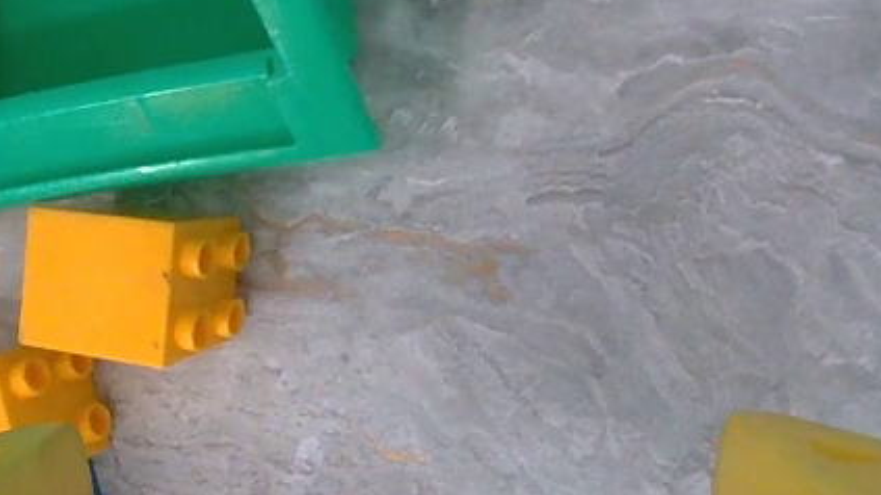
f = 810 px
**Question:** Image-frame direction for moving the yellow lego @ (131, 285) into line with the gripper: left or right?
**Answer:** Right.

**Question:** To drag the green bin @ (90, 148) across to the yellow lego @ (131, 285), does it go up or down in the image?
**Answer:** Down.

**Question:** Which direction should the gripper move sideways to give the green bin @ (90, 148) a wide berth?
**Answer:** Right.

